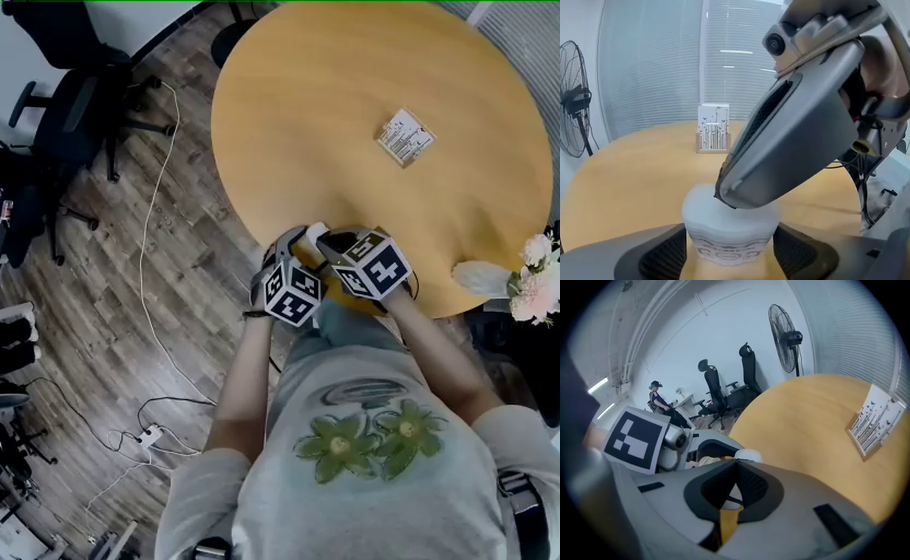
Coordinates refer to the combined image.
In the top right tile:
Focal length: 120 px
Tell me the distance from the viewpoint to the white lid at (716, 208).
7.8 cm
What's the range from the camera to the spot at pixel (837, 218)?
13.4 cm
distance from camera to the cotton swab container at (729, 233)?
6.1 cm
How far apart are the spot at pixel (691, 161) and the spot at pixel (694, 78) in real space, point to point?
79.2 cm
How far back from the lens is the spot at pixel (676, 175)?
23.4 cm
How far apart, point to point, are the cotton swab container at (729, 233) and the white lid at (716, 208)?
2.2 cm
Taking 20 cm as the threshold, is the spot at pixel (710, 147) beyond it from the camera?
yep
